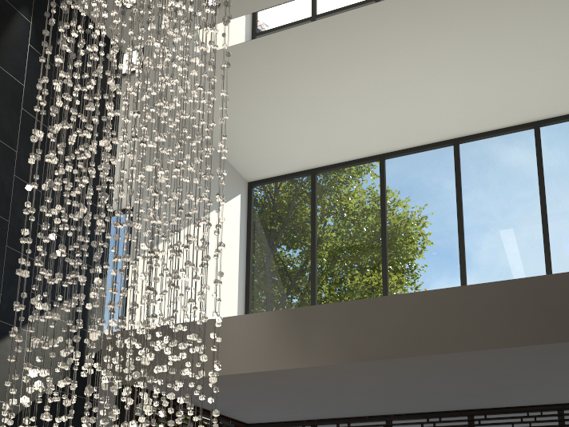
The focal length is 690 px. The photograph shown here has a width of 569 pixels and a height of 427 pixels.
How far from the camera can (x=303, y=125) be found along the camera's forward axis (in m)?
8.04

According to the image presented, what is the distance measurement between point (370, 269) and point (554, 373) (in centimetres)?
293

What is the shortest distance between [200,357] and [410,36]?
4047 mm

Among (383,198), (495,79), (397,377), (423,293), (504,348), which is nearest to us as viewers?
(504,348)

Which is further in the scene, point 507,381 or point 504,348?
point 507,381

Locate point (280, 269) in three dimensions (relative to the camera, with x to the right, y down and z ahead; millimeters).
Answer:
(-53, 682, 8456)

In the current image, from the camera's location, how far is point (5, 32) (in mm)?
5575

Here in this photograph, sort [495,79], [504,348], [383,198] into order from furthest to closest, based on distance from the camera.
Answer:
[383,198] → [495,79] → [504,348]

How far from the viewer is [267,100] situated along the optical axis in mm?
7645

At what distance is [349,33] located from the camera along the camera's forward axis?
6.75 m

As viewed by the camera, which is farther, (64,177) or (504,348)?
(64,177)

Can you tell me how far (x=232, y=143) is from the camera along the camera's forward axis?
27.5 feet

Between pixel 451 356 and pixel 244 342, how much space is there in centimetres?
168

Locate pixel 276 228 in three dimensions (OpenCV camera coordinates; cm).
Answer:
(-9, 19, 872)

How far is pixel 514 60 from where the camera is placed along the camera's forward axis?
703 centimetres

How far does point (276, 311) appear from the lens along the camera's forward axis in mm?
5558

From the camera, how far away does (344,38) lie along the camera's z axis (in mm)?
6818

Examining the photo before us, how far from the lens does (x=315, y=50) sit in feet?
22.9

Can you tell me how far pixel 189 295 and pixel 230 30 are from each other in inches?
99.9

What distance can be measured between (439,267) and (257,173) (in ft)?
8.71

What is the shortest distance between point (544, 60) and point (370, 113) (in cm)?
179

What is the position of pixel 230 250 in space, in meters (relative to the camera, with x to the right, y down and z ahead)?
(-0.64, 0.45, 8.34)

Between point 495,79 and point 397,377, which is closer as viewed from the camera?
point 397,377
